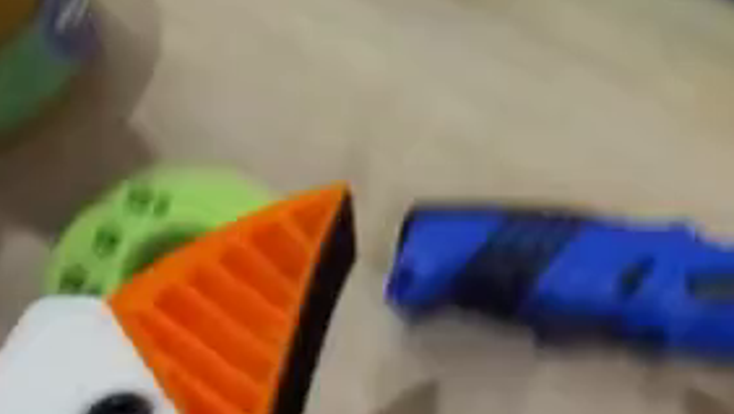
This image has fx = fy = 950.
farther item, the point at (45,196) vs the screwdriver at (594,274): point at (45,196)
closest to lens, the point at (477,269) or the point at (402,42): point at (477,269)
closer one (the point at (633,358), the point at (180,6)): point at (633,358)
d(the point at (532,321), the screwdriver at (594,274)) (centimeters): 3.1
the point at (555,191) z distance from camera (centimeters): 39.2
the point at (532,321) distance from viewpoint (centimeters): 35.2
